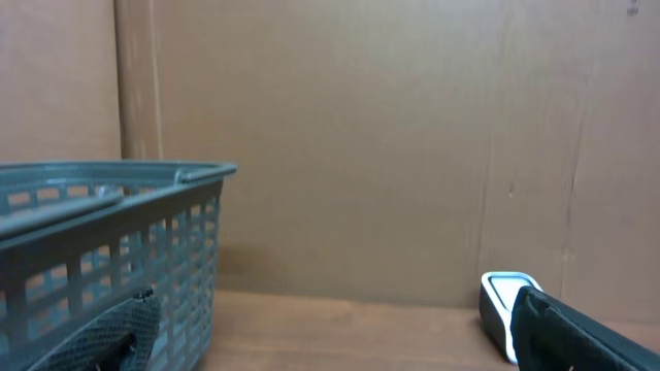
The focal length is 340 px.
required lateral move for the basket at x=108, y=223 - Left.
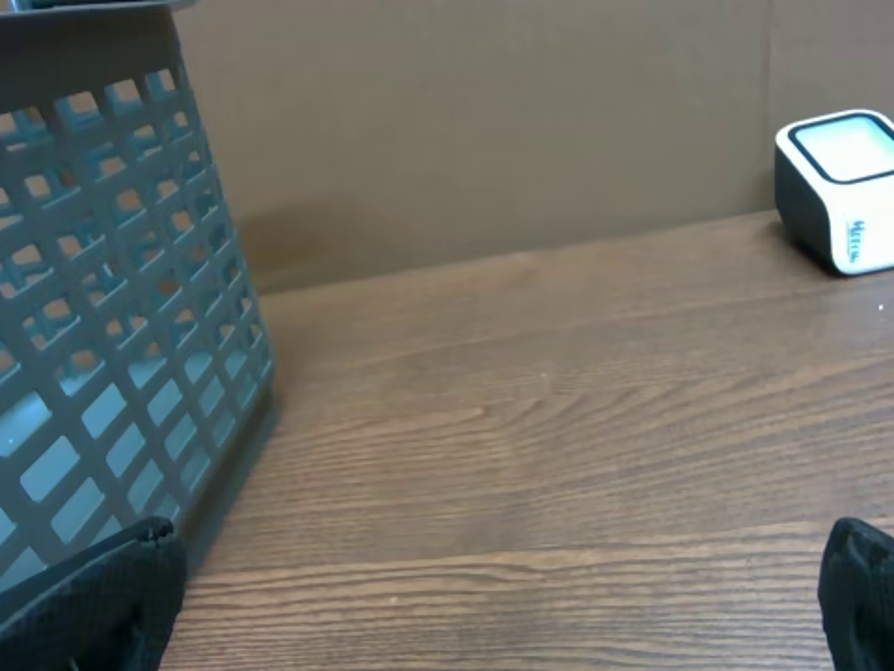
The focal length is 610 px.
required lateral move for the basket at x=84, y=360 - Left.
